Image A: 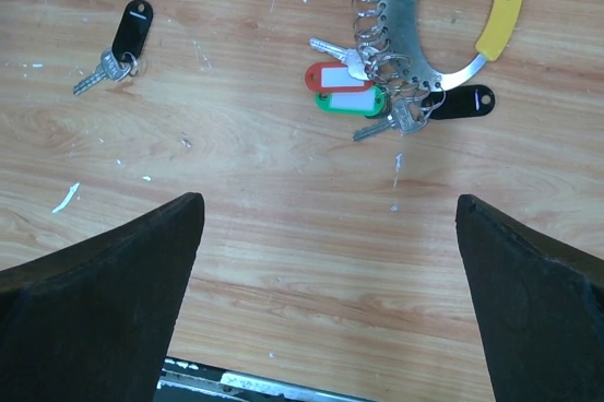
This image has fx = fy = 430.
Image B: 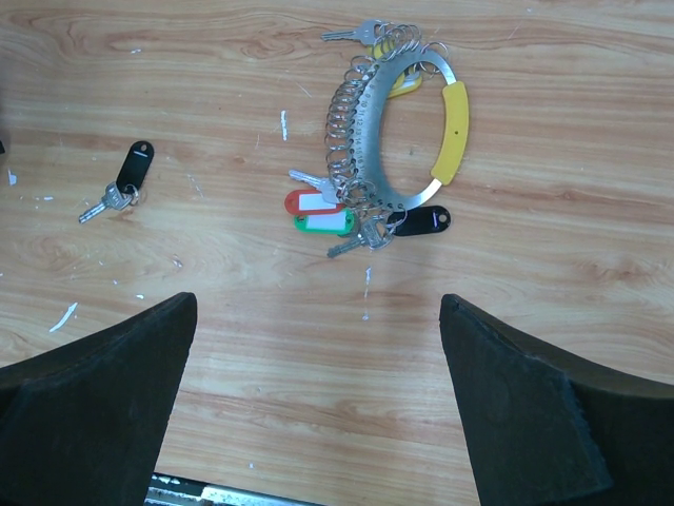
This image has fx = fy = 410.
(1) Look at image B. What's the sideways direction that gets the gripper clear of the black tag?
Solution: right
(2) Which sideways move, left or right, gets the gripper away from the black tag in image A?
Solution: right
